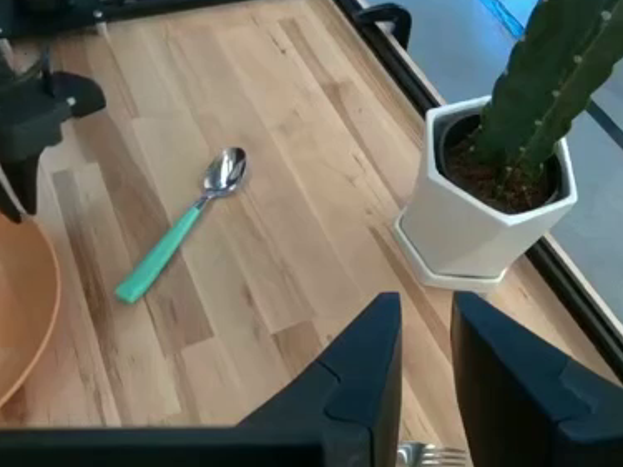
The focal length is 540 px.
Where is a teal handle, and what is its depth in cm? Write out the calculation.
Position in the image: (145, 273)
Edges: (122, 300), (200, 213)
Apparent size = √((200 − 122)² + (300 − 213)²) = 117 px
Actual size ≈ 11.1 cm
Distance from the camera = focal length × actual size ÷ apparent size = 540 × 11.1 ÷ 117 = 51.2 cm
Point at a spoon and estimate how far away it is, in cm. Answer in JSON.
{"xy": [226, 172], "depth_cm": 57.3}
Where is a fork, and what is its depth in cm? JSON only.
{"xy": [429, 459], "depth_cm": 44.5}
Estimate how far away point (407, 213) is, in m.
0.518
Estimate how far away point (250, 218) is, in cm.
55.1
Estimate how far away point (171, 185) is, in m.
0.558
